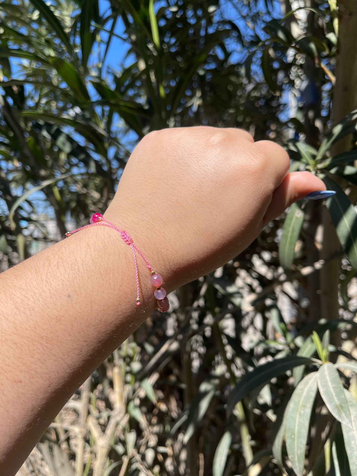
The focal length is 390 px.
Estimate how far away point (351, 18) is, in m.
0.243
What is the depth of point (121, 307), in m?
0.200
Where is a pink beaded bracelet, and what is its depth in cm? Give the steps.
Position in the image: (133, 246)
Endpoints: (93, 215), (168, 308)
Span in pixels = sqrt((168 - 93)^2 + (308 - 215)^2) = 119 px
Real span ≈ 6.5 cm
Distance = focal length * real span / span in pixels = 390 * 6.5 / 119 = 21.3 cm
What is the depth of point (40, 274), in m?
0.195
